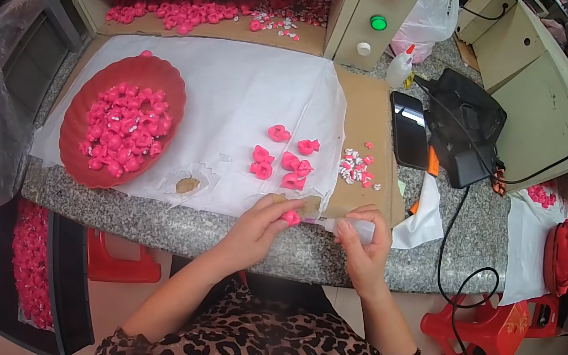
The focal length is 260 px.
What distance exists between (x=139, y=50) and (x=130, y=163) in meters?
0.285

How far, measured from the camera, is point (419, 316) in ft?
3.518

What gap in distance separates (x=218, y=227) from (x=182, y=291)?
0.370ft

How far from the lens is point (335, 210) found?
38.8cm

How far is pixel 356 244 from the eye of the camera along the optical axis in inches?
11.10

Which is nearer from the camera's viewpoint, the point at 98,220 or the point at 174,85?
the point at 98,220

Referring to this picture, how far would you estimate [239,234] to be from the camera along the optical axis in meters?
0.306

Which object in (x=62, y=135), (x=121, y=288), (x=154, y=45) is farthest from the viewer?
(x=121, y=288)

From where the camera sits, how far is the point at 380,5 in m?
0.325

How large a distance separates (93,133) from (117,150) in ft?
0.210

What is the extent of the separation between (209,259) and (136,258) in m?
0.763

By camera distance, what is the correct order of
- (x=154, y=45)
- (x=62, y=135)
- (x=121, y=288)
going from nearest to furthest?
(x=62, y=135) → (x=154, y=45) → (x=121, y=288)

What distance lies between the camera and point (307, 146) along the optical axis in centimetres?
38.8

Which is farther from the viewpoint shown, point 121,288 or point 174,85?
point 121,288

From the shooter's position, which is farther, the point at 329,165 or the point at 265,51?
the point at 265,51

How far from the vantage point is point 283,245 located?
0.371 m

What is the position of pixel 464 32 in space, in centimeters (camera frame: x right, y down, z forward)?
(60.3, -50.1, 58.6)

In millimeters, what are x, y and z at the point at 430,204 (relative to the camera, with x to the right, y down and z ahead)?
(267, 45, 406)

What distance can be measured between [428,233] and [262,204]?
1.013 feet

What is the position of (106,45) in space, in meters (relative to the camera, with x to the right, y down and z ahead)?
(-0.401, -0.314, 0.420)

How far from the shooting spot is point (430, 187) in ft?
1.368

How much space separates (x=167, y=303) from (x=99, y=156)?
26.0 cm

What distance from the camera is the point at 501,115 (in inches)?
17.54
